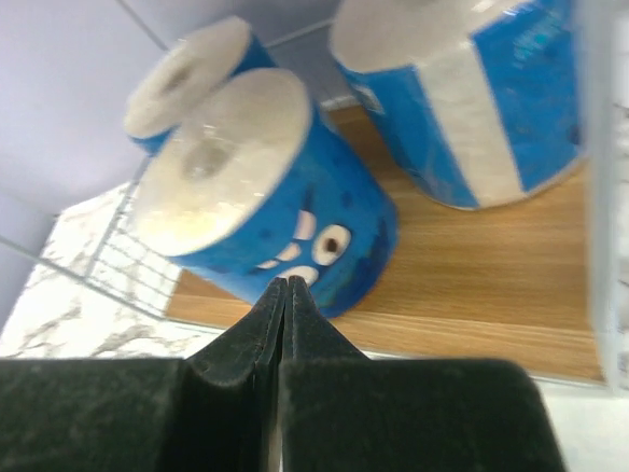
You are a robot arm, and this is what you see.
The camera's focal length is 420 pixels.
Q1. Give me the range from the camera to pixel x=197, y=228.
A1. It's 18.1 centimeters away.

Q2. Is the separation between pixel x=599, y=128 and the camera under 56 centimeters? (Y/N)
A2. Y.

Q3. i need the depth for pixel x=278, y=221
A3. Looks like 18.4 centimeters.

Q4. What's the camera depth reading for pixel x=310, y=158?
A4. 17.9 centimeters from the camera.

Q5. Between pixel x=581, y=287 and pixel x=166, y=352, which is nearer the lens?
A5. Closer: pixel x=581, y=287

